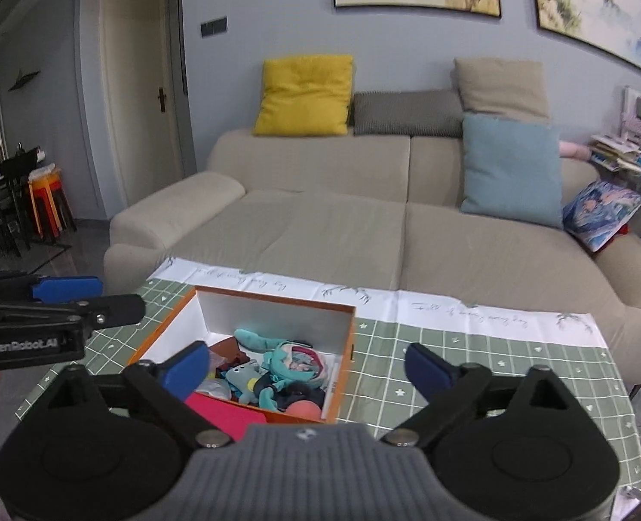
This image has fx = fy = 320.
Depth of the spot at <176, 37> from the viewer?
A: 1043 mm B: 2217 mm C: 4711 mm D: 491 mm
B
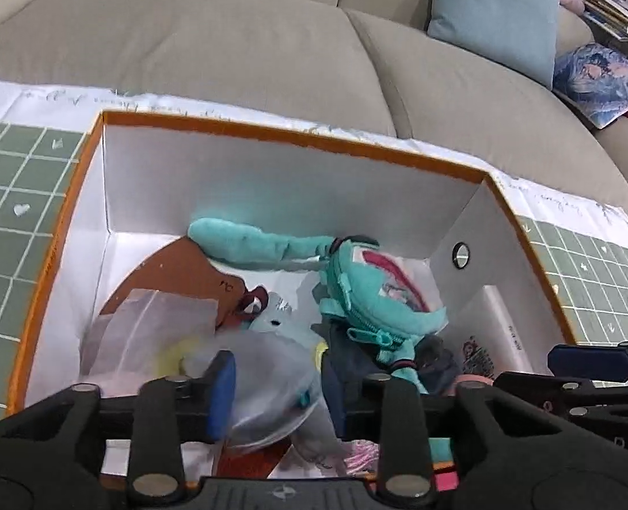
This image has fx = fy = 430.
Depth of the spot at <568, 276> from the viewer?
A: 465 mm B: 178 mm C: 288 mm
A
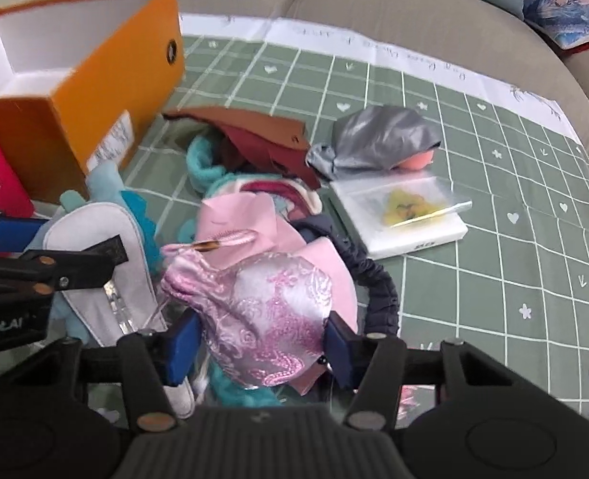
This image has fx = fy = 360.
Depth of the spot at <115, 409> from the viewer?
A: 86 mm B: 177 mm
B
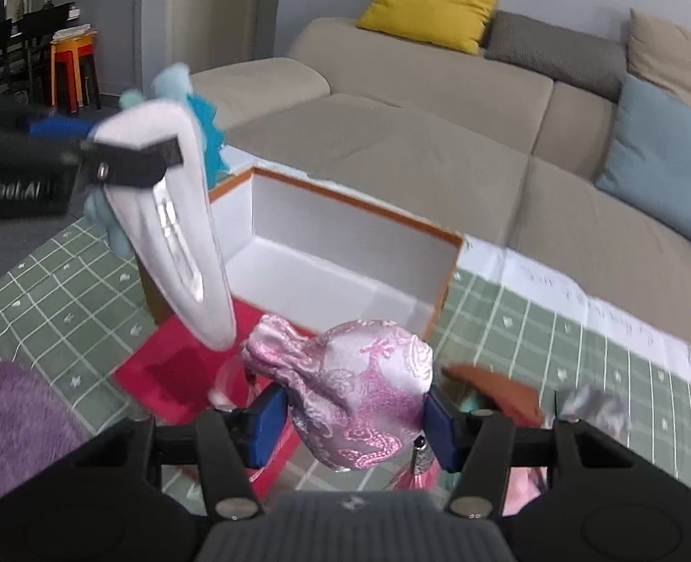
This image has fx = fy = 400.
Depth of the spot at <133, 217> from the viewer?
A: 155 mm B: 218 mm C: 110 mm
A
